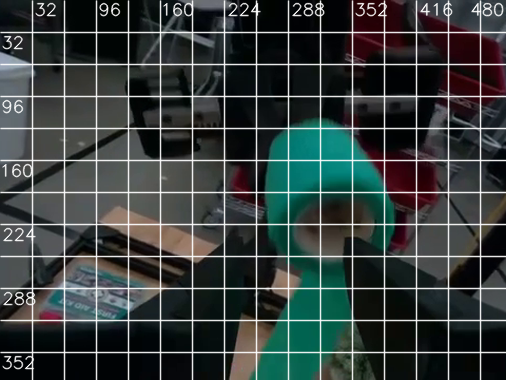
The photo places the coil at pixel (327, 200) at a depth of 0.119 metres.
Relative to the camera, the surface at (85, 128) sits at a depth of 2.882 metres.
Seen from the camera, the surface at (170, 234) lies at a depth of 0.873 metres.
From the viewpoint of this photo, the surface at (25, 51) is 3.880 metres away.
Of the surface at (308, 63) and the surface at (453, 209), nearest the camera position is the surface at (308, 63).
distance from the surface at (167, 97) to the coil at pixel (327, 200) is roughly 0.138 metres
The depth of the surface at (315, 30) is 0.213 metres.
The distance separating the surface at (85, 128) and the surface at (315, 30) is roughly 3.062 metres.
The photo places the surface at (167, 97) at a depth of 0.214 metres.
